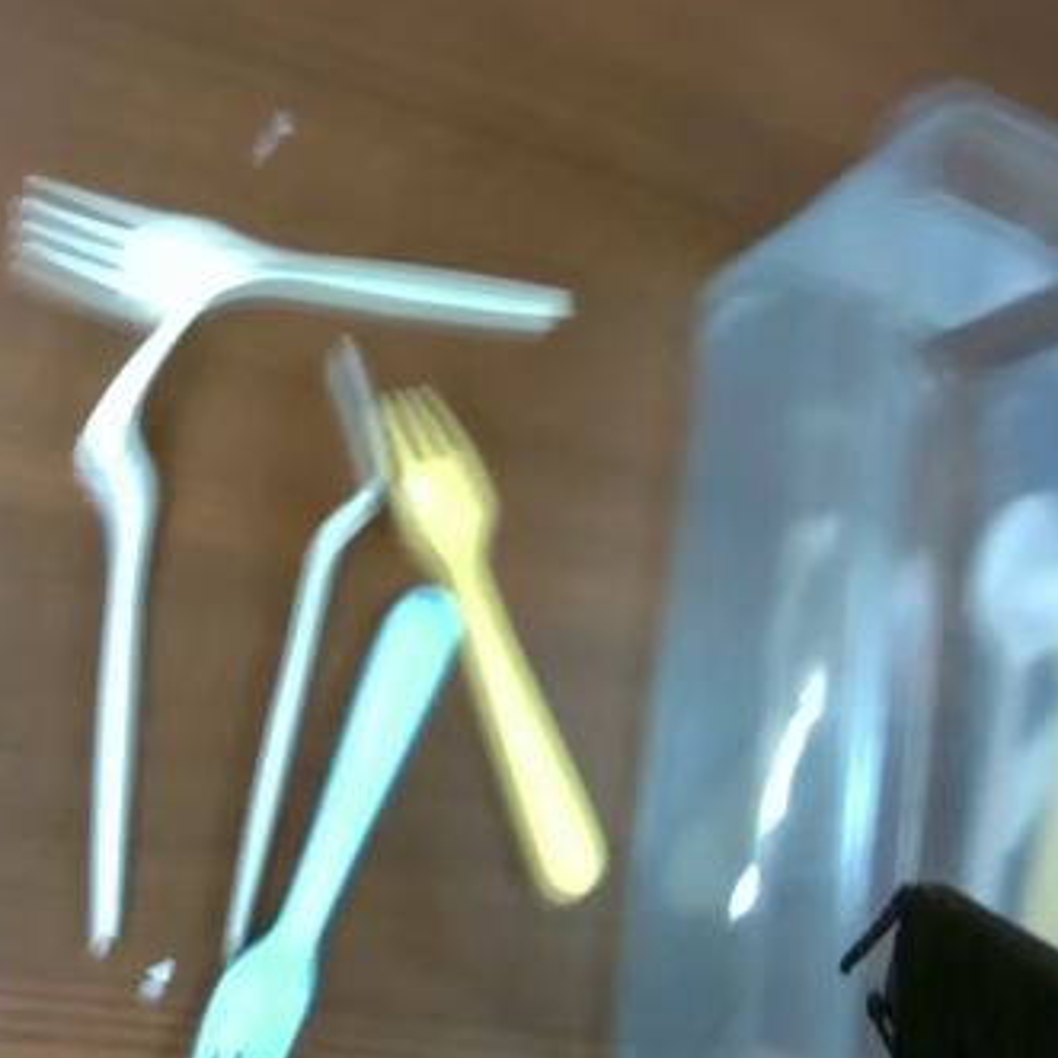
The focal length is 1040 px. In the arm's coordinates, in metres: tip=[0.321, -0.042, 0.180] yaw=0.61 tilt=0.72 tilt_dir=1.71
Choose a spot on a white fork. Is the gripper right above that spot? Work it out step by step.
White fork: pixel (145, 263)
Where the gripper would land: (154, 810)
Gap right in the image: about -0.012 m
Gap up in the image: about 0.149 m
Image right, in the arm's axes = (cos(yaw), sin(yaw)) = (cos(0.61), sin(0.61)) = (0.820, 0.573)
Image up, in the arm's axes = (-sin(yaw), cos(yaw)) = (-0.573, 0.820)
Move = gap right * image right + gap up * image up = -0.012 * (0.820, 0.573) + 0.149 * (-0.573, 0.820) = (-0.095, 0.115) m
Target = tip + move = (0.321, -0.042) + (-0.095, 0.115) = (0.226, 0.073) m
Distance to move = sqrt((-0.095)^2 + 0.115^2) = 0.149 m
Lined up (within 0.02 m)? 0.149 >= 0.02, so no
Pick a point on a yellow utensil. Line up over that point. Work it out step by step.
Yellow utensil: pixel (442, 497)
Where the gripper would land: (154, 810)
Gap right in the image: about 0.077 m
Gap up in the image: about 0.090 m
Image right, in the arm's axes = (cos(yaw), sin(yaw)) = (cos(0.61), sin(0.61)) = (0.820, 0.573)
Image up, in the arm's axes = (-sin(yaw), cos(yaw)) = (-0.573, 0.820)
Move = gap right * image right + gap up * image up = 0.077 * (0.820, 0.573) + 0.090 * (-0.573, 0.820) = (0.012, 0.118) m
Target = tip + move = (0.321, -0.042) + (0.012, 0.118) = (0.333, 0.076) m
Distance to move = sqrt(0.012^2 + 0.118^2) = 0.119 m
Already lined up (within 0.02 m)? 0.119 >= 0.02, so no
